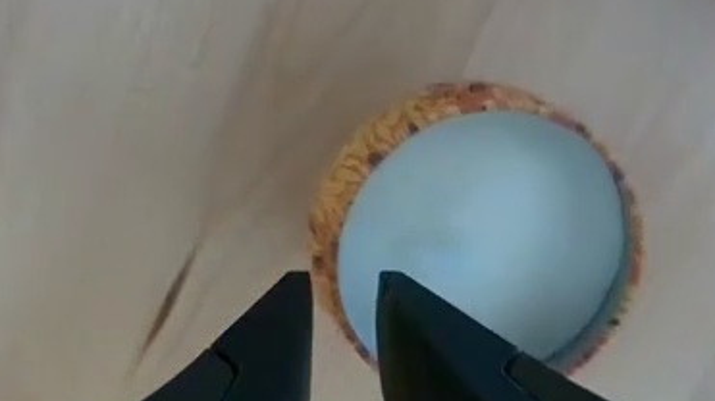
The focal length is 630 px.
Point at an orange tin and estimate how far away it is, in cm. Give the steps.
Location: (480, 220)
Endpoints: (311, 217), (638, 232)
Size in pixels = √((638 − 311)² + (232 − 217)²) = 327 px
Actual size ≈ 5.9 cm
Depth = focal length × actual size ÷ size in pixels = 630 × 5.9 ÷ 327 = 11.4 cm
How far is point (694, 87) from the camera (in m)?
0.14
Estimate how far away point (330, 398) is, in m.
0.16
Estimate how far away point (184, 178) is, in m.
0.14
